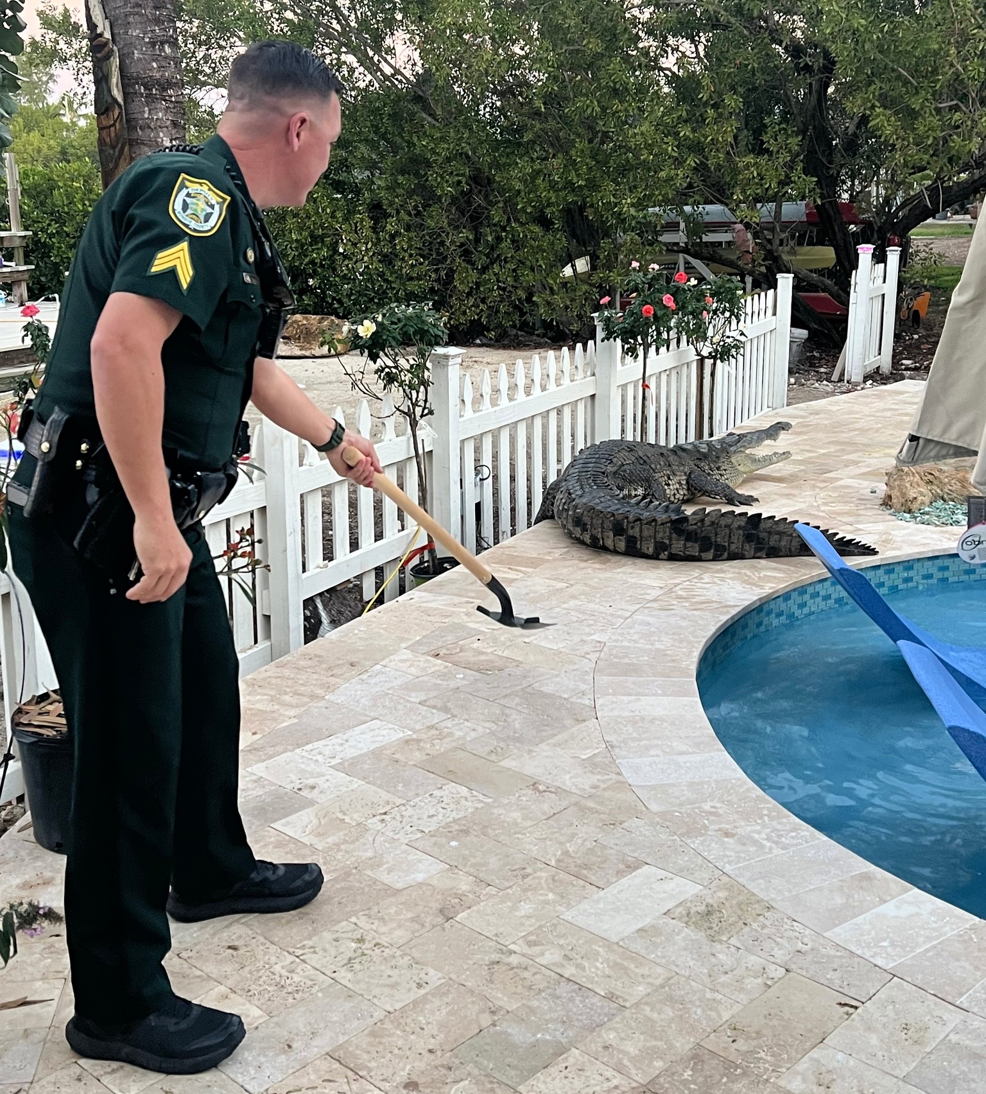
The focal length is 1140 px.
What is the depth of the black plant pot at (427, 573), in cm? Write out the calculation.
Edge pixels: (409, 586), (457, 565)
True size ≈ 25.9 cm
Size in the image = √((457 − 409)² + (586 − 565)²) = 52 px
Depth = focal length × true size ÷ size in the image = 1140 × 25.9 ÷ 52 = 567.8 cm
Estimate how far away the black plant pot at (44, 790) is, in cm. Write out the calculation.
Edge pixels: (41, 735), (64, 853)
True size ≈ 32.3 cm
Size in the image = √((64 − 41)² + (853 − 735)²) = 120 px
Depth = focal length × true size ÷ size in the image = 1140 × 32.3 ÷ 120 = 306.9 cm
